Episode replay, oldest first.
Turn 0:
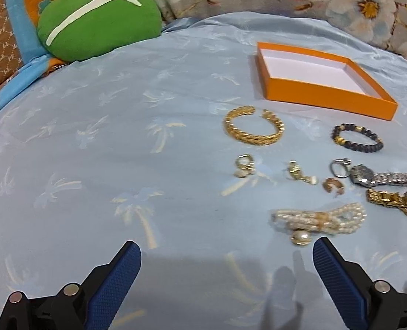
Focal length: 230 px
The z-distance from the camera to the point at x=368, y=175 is 16.9 centimeters.
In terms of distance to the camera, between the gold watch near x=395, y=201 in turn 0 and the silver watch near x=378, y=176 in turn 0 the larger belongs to the silver watch.
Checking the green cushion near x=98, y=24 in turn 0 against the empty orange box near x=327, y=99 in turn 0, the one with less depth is the empty orange box.
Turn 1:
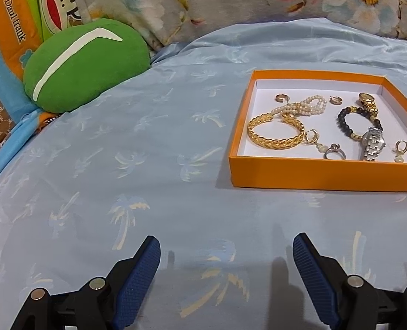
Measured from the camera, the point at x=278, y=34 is 43.1 centimeters away.
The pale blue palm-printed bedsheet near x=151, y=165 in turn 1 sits 23.3 centimeters from the camera.
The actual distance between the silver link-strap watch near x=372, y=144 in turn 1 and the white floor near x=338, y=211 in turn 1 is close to 8.4 centimeters.
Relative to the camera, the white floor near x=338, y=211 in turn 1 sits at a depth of 14.2 centimeters.
